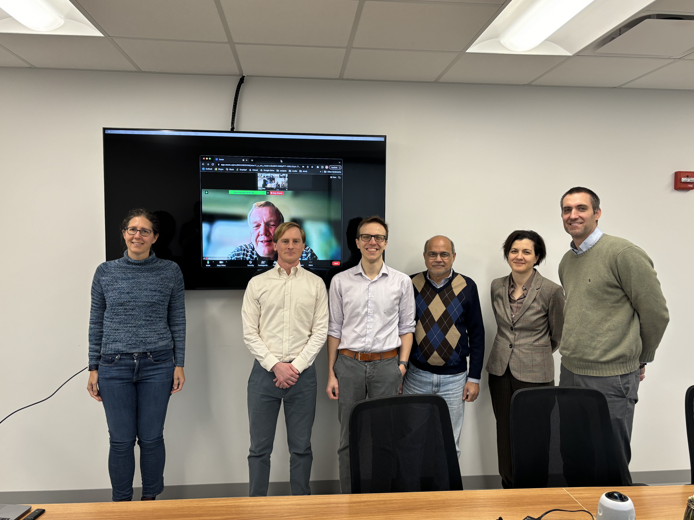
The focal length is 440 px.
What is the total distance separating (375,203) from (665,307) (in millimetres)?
1750

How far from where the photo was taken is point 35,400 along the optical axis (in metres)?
2.96

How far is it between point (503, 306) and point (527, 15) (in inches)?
66.4

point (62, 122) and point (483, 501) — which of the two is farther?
point (62, 122)

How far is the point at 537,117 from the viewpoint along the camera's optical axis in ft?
10.7

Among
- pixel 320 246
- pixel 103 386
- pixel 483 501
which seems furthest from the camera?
pixel 320 246

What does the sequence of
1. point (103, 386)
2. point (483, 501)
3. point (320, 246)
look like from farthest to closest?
1. point (320, 246)
2. point (103, 386)
3. point (483, 501)

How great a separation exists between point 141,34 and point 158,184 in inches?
34.5

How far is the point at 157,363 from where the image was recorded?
260 centimetres

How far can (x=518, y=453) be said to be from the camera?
1.59 metres

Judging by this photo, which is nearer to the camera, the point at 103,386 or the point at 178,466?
the point at 103,386

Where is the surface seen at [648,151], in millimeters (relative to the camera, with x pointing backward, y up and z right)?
(-3336, 821, 2285)

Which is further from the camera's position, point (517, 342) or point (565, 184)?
point (565, 184)

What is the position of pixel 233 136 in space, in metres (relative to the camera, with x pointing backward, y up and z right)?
(-2.93, 0.82, -0.75)

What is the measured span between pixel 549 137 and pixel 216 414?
3.14 meters

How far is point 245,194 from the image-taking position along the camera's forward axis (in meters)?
2.95

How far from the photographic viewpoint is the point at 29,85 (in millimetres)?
2930

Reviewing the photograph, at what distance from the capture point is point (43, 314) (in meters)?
2.97

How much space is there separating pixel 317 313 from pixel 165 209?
1.21 m

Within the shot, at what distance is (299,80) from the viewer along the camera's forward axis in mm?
3098

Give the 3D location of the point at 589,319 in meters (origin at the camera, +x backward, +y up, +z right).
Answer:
(-2.35, -0.32, 1.29)

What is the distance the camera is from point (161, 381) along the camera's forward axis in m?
2.61

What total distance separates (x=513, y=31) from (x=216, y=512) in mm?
2742
